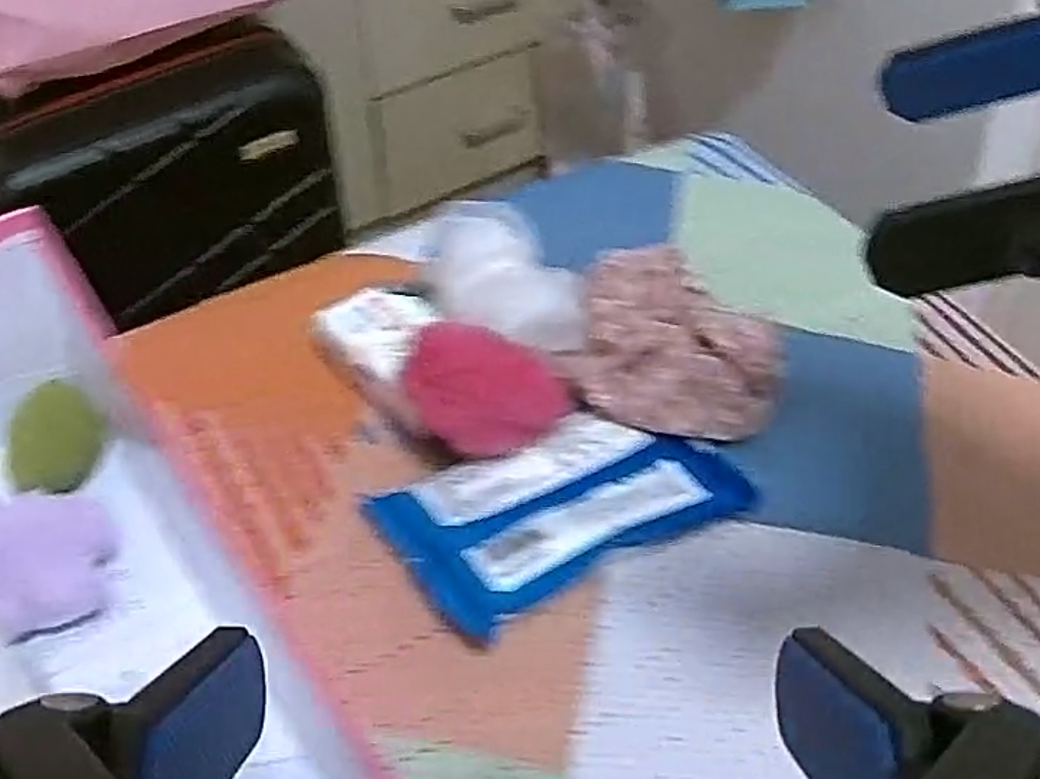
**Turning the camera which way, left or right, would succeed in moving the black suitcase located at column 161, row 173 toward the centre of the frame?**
left

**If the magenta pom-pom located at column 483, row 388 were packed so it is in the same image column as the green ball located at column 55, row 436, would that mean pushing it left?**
yes

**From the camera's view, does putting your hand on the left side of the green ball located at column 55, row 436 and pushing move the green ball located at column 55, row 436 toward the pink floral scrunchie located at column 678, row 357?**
yes

